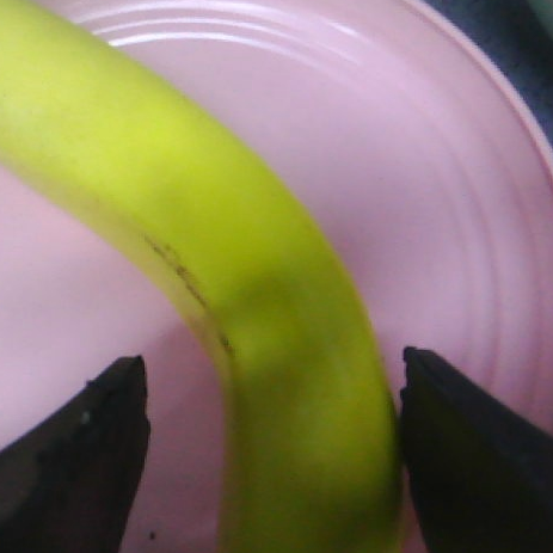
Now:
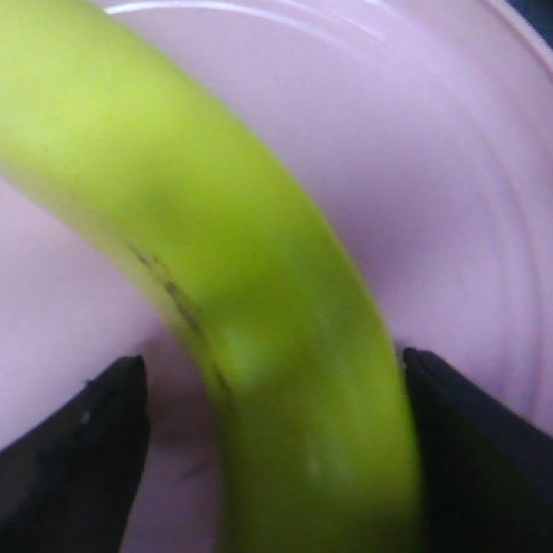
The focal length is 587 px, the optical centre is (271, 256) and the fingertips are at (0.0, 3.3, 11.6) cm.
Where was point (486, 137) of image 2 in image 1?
[452, 151]
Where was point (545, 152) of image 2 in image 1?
[503, 166]
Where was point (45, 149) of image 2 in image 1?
[73, 162]
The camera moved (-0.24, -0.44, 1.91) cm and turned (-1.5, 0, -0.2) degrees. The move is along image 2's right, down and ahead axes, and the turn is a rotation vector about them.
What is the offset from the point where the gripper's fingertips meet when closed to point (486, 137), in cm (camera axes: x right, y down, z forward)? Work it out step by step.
Same point in image 1: (452, 151)
Lens distortion: small
Without the rotation = (452, 151) rotated by (1.5, 0, 0.2) degrees = (453, 136)
Shift in x = 453 − 486 = -33 px
Pixels from centre = 453 − 271 = 182 px
Depth = (focal length × move right − pixels from centre × move ahead) ÷ shift = (587 × (-0.24) − 182 × 1.91) ÷ (-33) = (-140.88 − 347.62) ÷ (-33) = -488.5 ÷ (-33) = 14.8 cm
Right of the camera = (x − centre x) × depth ÷ focal length = (486 − 271) × 14.8 ÷ 587 = 5.4 cm
Down from the camera = (y − centre y) × depth ÷ focal length = (137 − 256) × 14.8 ÷ 587 = -3.0 cm
From the fingertips = (right, down, depth) − fingertips = (5.4, -3.0, 14.8) − (0.0, 3.3, 11.6) = (5.4, -6.3, 3.2) cm
Between the fingers? no
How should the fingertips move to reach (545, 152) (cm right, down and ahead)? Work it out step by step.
Same point in image 1: (503, 166)
Lens distortion: small
Without the rotation = (503, 166) rotated by (1.5, 0, 0.2) degrees = (504, 151)
Shift in x = 504 − 545 = -41 px
Pixels from centre = 504 − 271 = 233 px
Depth = (focal length × move right − pixels from centre × move ahead) ÷ shift = (587 × (-0.24) − 233 × 1.91) ÷ (-41) = (-140.88 − 445.03) ÷ (-41) = -585.91 ÷ (-41) = 14.3 cm
Right of the camera = (x − centre x) × depth ÷ focal length = (545 − 271) × 14.3 ÷ 587 = 6.7 cm
Down from the camera = (y − centre y) × depth ÷ focal length = (152 − 256) × 14.3 ÷ 587 = -2.5 cm
From the fingertips = (right, down, depth) − fingertips = (6.7, -2.5, 14.3) − (0.0, 3.3, 11.6) = (6.7, -5.8, 2.7) cm
Between the fingers? no
